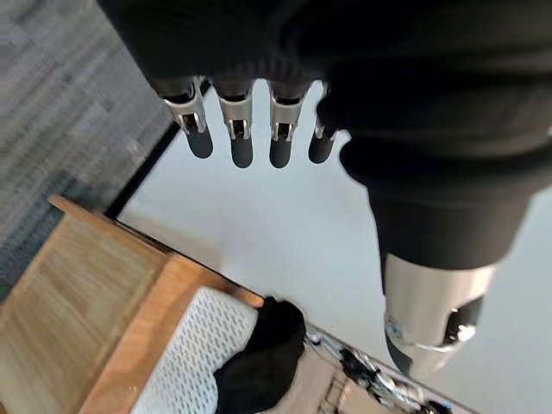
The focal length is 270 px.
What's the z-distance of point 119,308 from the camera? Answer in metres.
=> 0.437
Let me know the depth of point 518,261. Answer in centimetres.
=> 46.2
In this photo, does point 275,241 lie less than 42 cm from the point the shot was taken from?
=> no
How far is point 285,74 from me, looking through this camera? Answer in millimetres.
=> 73
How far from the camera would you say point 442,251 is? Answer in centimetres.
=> 8.4
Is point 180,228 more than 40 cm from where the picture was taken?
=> yes
